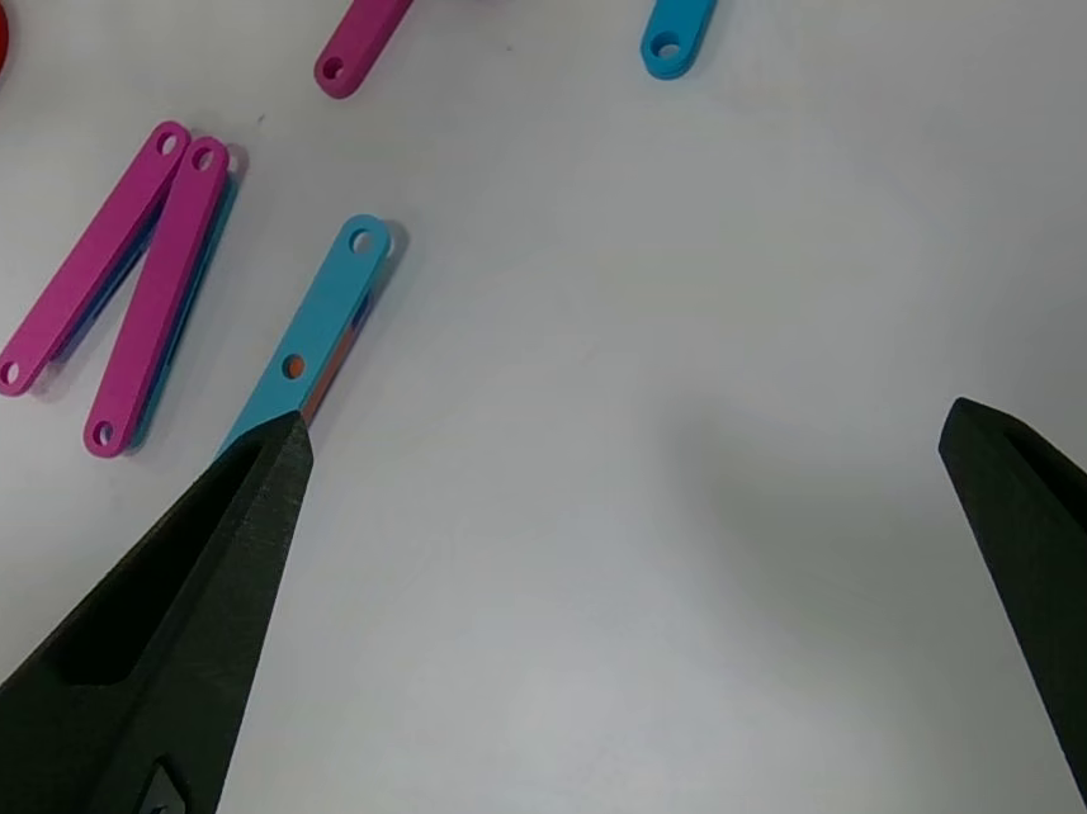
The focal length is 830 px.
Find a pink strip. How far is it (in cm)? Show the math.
Position in the image: (34, 344)
Edges: (1, 394), (183, 128)
Apparent span = √((183 - 1)² + (394 - 128)²) = 322 px
Physical span ≈ 13.0 cm
Depth = focal length × physical span / apparent span = 830 × 13.0 / 322 = 33.5 cm
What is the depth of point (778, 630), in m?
0.241
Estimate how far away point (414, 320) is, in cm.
29.2
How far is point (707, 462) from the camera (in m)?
0.255
